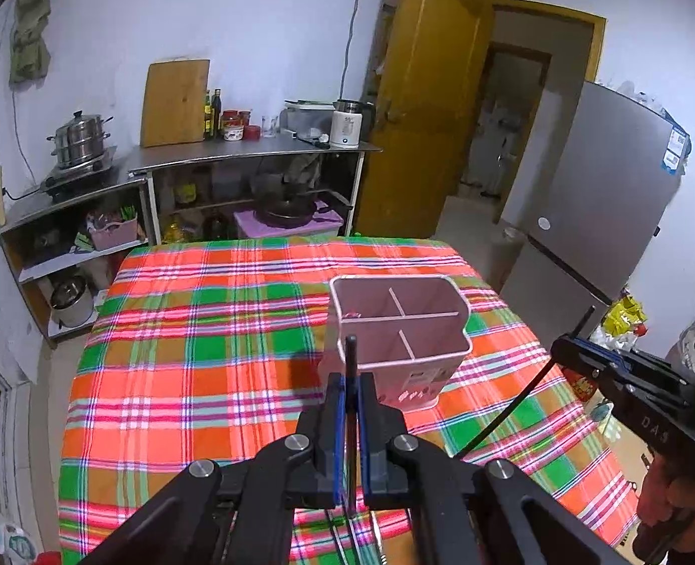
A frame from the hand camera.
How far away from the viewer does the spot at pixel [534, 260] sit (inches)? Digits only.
45.7
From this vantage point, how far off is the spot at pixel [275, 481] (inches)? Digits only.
2.4
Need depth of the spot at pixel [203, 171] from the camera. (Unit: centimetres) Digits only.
136.8
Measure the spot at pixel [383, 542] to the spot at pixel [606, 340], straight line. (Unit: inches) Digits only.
54.4
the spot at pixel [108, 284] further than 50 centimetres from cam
Yes.
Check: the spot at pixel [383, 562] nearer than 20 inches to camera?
Yes.
